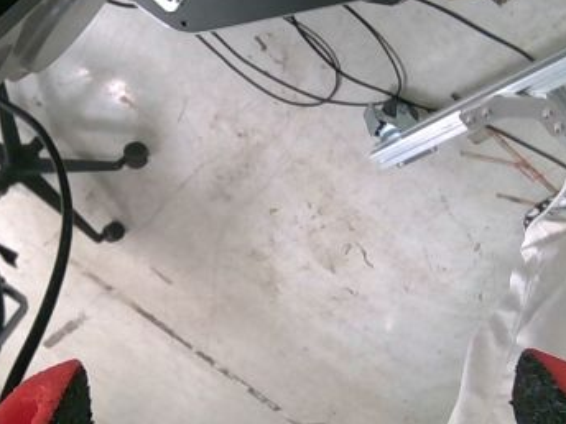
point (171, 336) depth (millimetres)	2537
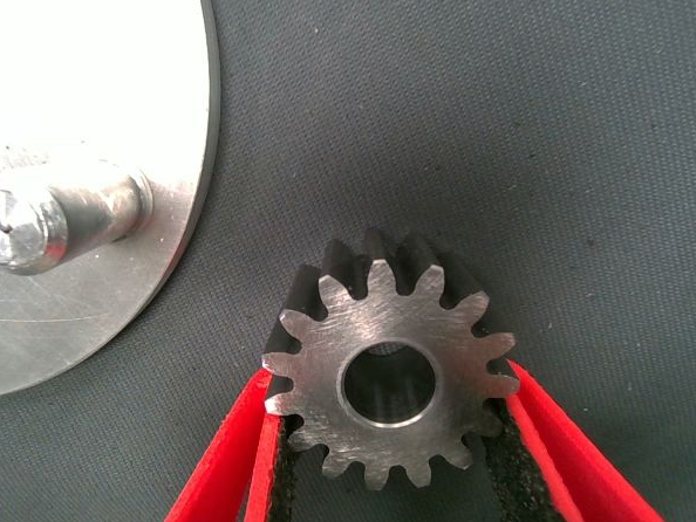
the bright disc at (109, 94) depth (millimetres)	80
